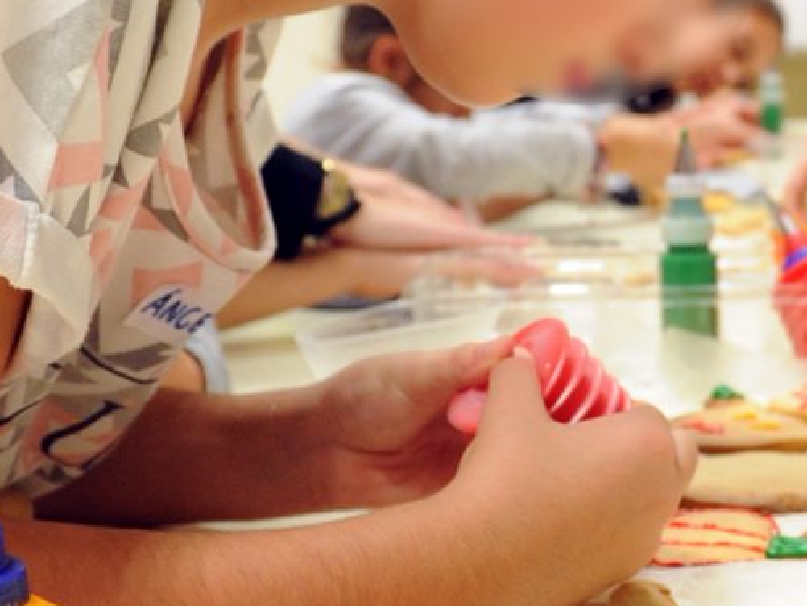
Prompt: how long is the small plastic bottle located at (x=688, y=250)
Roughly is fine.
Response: Approx. 0.1 meters

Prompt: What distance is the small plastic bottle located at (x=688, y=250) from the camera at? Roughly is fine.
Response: Approx. 1.4 meters

